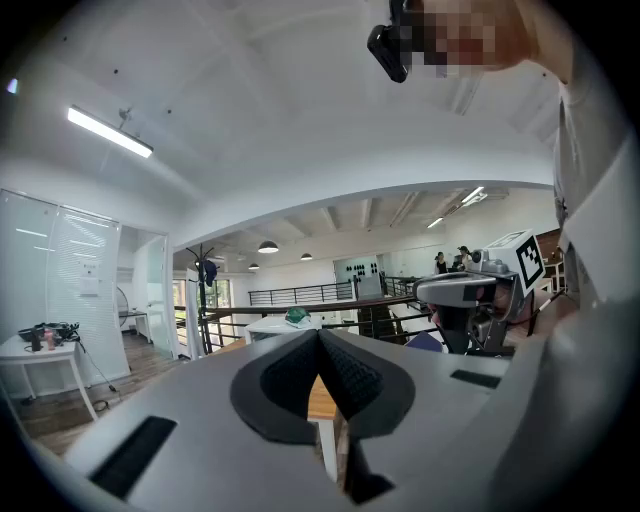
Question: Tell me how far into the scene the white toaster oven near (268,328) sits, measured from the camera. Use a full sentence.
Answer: Seen from the camera, the white toaster oven near (268,328) lies at a depth of 0.8 meters.

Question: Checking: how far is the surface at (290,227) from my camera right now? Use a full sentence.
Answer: From the look of it, the surface at (290,227) is 5.9 meters from the camera.

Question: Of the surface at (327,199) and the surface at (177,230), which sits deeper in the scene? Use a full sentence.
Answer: Depth comparison of the surface at (327,199) and the surface at (177,230): the farther is the surface at (177,230).

